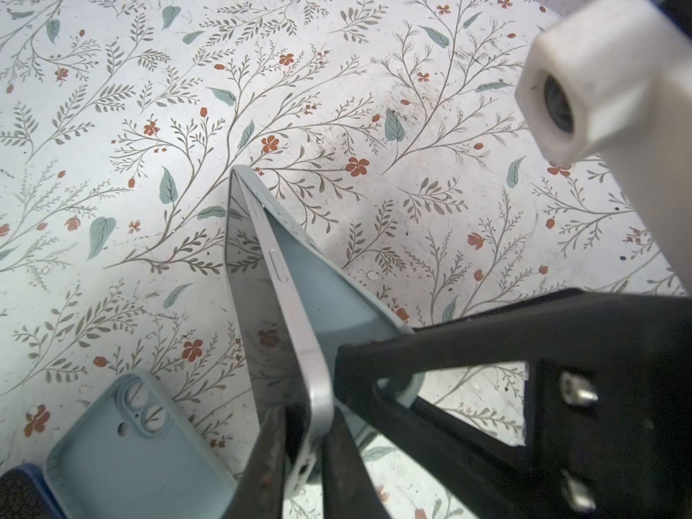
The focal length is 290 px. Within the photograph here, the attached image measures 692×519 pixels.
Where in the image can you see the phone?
(273, 278)

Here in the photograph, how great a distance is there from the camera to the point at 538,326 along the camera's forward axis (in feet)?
0.25

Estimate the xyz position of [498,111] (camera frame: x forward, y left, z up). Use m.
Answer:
(0.274, -0.128, 0.120)

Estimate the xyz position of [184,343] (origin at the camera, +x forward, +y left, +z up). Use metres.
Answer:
(0.186, 0.111, -0.054)

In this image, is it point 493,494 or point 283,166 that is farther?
point 283,166

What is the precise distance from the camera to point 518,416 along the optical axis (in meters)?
0.20

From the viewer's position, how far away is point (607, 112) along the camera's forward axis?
0.270 ft

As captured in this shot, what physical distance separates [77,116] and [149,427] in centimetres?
25.5

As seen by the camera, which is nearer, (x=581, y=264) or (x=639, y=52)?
(x=639, y=52)

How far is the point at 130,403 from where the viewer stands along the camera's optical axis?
171 mm

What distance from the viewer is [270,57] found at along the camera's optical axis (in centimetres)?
26.8

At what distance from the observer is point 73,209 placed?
0.20m

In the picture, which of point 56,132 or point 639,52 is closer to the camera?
point 639,52

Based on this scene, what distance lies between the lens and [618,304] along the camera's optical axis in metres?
0.07

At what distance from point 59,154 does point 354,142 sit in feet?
0.82

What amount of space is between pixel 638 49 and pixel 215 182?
22.7 centimetres

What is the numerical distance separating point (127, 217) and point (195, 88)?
12.8 cm

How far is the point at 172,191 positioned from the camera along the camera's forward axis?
21.7 cm
